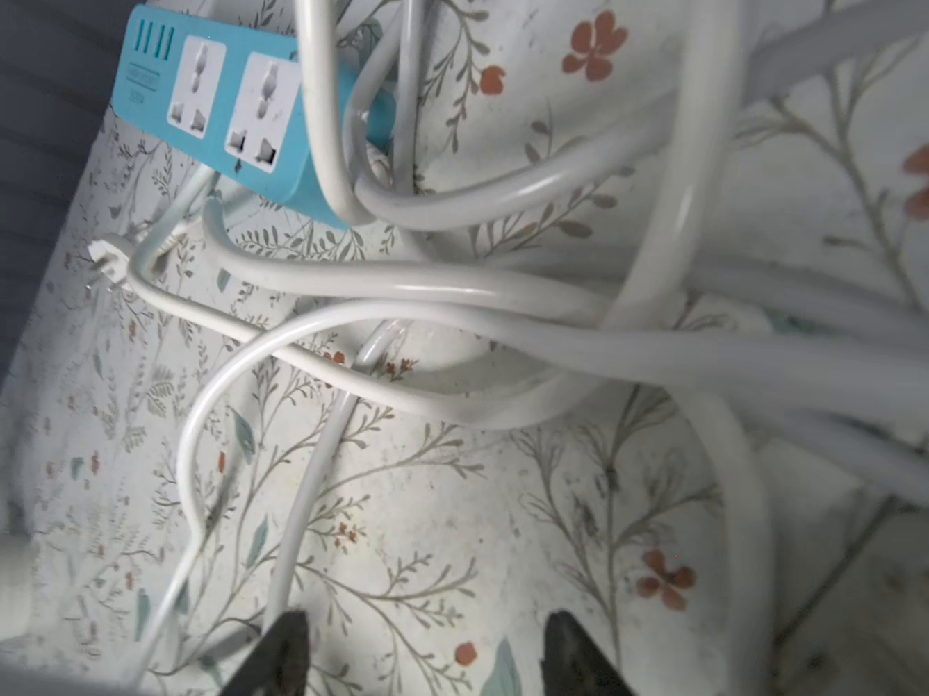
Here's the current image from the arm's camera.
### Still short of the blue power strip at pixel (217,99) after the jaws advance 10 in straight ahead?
No.

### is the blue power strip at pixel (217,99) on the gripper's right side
No.

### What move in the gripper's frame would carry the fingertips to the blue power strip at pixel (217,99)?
3.3 in to the left / 3.7 in up / 5.5 in forward.

